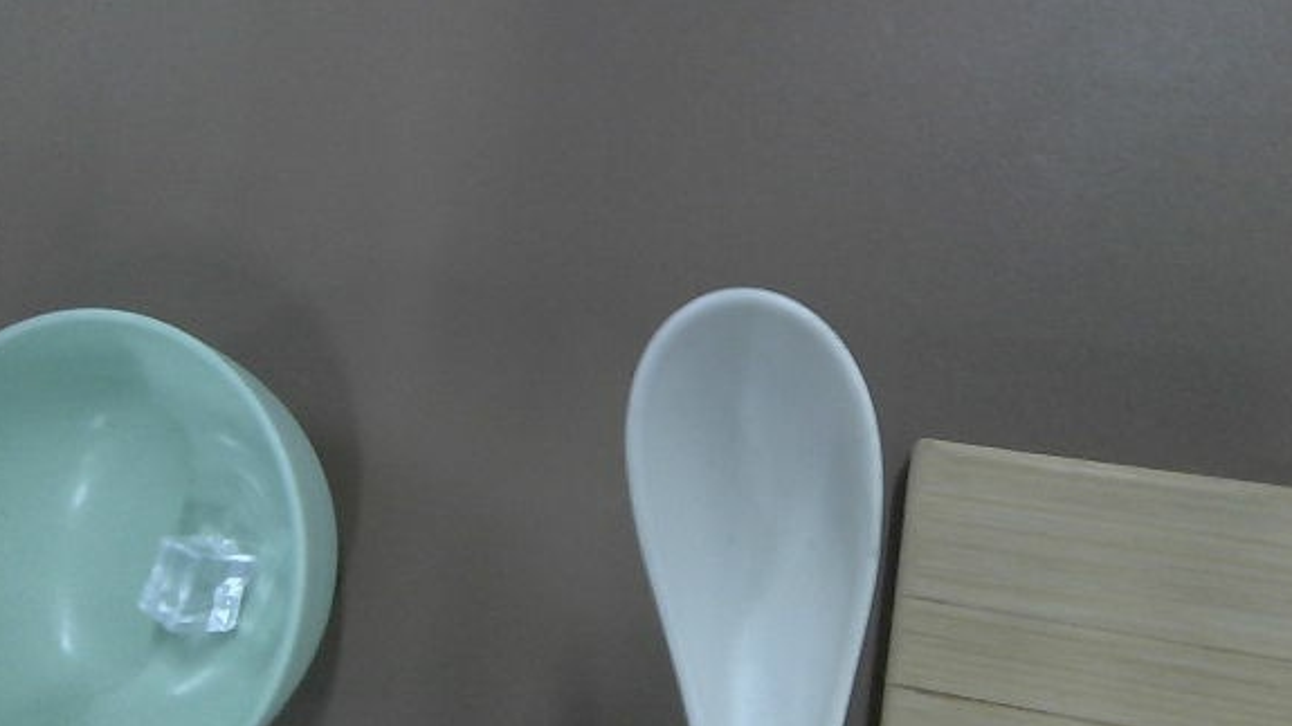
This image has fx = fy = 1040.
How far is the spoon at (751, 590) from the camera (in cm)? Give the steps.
Real span ≈ 3.4 cm
Edges: (654, 590), (872, 590)
Span in the image = 872 - 654 = 218 px
Depth = focal length * real span / span in the image = 1040 * 3.4 / 218 = 16.2 cm
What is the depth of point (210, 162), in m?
0.341
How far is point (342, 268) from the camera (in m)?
0.328
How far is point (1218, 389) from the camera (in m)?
0.275
